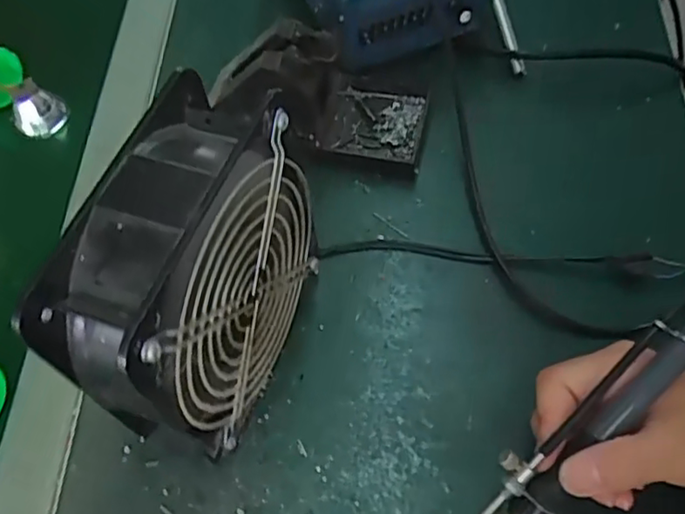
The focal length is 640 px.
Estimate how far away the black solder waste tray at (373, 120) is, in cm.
46.1
